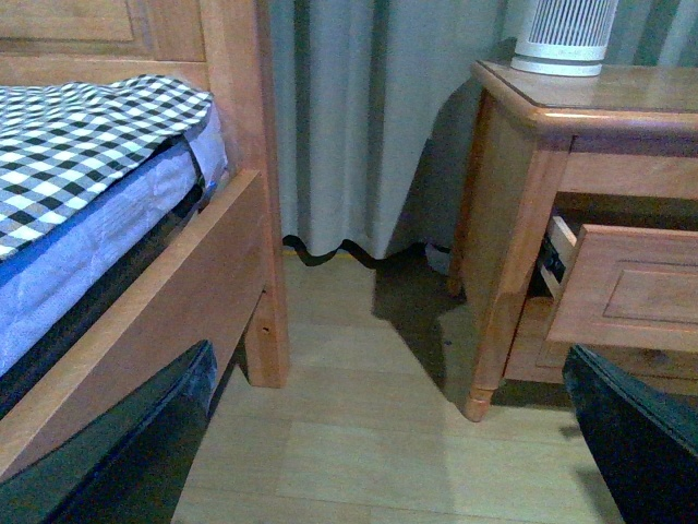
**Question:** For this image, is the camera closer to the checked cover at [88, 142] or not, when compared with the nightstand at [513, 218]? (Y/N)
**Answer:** Y

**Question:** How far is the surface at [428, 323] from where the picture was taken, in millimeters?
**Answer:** It's about 895 mm away.

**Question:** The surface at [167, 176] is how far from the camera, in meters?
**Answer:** Looks like 0.380 m.

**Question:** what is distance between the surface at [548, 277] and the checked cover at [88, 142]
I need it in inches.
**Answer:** 18.3 in

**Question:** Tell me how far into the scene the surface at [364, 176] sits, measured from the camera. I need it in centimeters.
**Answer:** Close to 99.2 cm.

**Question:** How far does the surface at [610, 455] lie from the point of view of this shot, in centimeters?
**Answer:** I'd say 8.3 cm.

